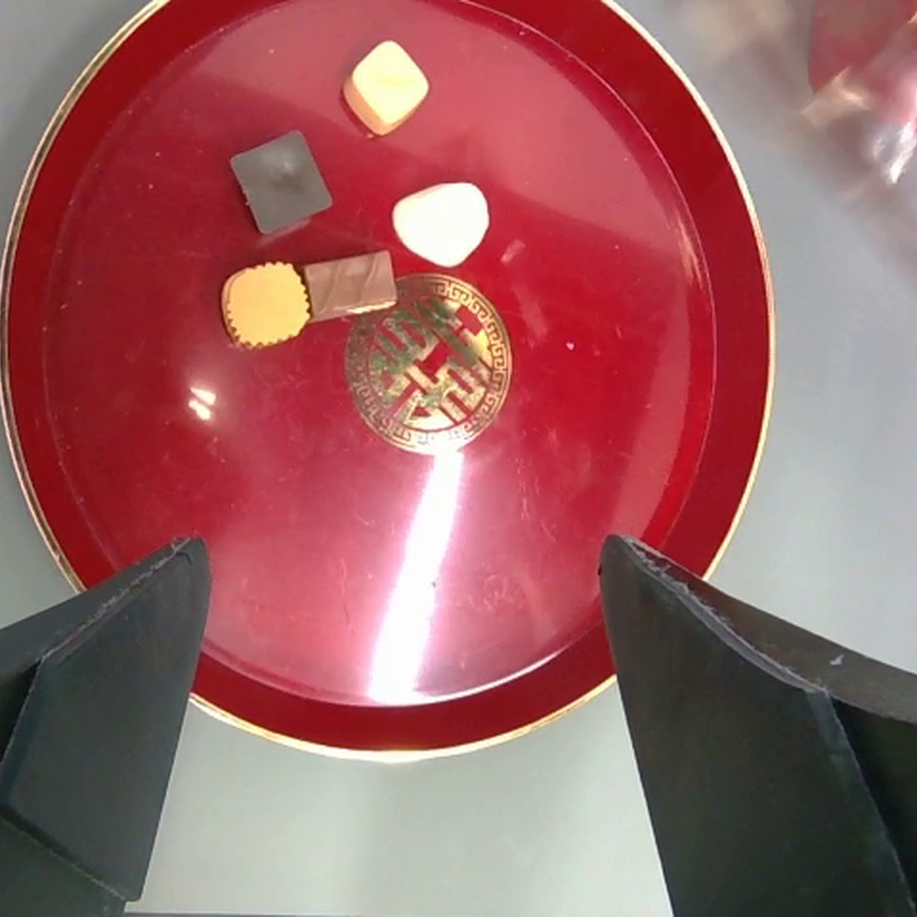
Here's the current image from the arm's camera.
If you tore the picture into two strips with a vertical tear separating the gold emblem from the dark square, which strip would the gold emblem be on, the right or left strip? right
Nudging the dark square sideways with fingers on its left side in the camera's view: toward the gripper or away from the gripper? toward the gripper
Using screen coordinates where y increases downward, is the dy needed to move a cursor from the gold emblem to the dark square positive or negative? negative
